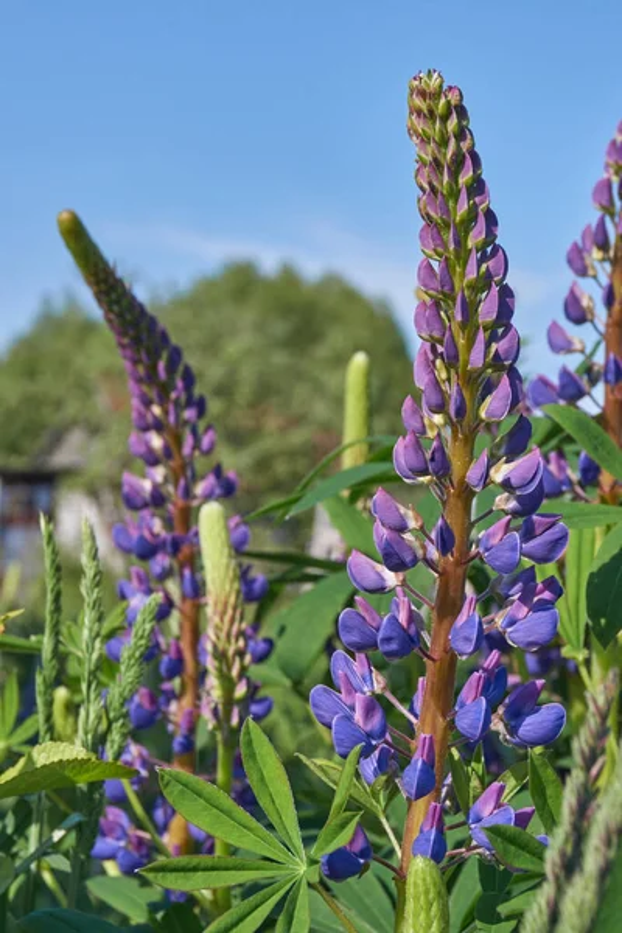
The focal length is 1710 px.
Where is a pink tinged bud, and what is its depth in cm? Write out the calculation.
Pixel: (467, 630)
Edges: (464, 656), (471, 596)
Span in the image = √((471 - 464)² + (656 - 596)²) = 60 px
Real span ≈ 1.9 cm
Distance = focal length × real span / span in the image = 1710 × 1.9 / 60 = 54.1 cm
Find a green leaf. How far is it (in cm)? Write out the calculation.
Pixel: (210, 871)
Edges: (140, 873), (291, 870)
Span in the image = √((291 - 140)² + (873 - 870)²) = 151 px
Real span ≈ 4.5 cm
Distance = focal length × real span / span in the image = 1710 × 4.5 / 151 = 51.0 cm
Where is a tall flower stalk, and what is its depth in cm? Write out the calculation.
Pixel: (461, 538)
Edges: (398, 924), (461, 97)
Span in the image = √((461 - 398)² + (924 - 97)²) = 829 px
Real span ≈ 26.4 cm
Distance = focal length × real span / span in the image = 1710 × 26.4 / 829 = 54.5 cm
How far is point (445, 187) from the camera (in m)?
0.55
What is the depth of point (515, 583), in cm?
56.0
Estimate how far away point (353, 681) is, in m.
0.56
